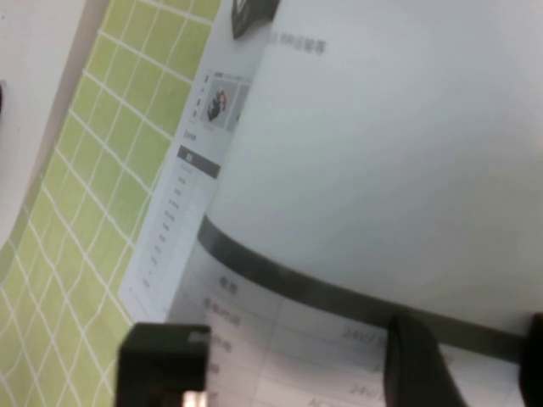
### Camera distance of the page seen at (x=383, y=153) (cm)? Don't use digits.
eleven centimetres

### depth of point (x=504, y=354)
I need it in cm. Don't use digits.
twelve centimetres

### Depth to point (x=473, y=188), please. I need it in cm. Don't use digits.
eleven centimetres

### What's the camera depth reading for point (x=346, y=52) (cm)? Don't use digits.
twelve centimetres

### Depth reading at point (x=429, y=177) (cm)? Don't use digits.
eleven centimetres

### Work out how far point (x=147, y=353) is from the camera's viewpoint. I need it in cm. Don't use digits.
eleven centimetres

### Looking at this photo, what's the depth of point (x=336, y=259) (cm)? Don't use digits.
twelve centimetres

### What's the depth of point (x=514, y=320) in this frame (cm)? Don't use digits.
eleven centimetres

